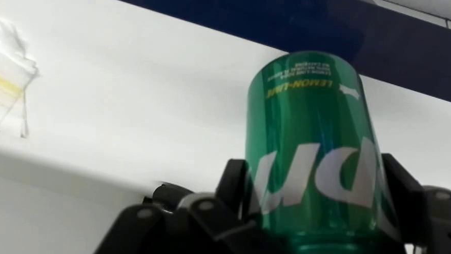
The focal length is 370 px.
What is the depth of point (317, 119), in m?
0.14
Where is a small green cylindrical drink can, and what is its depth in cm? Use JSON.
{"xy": [323, 208], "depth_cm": 12.1}
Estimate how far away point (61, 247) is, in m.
0.42
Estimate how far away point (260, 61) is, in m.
0.22
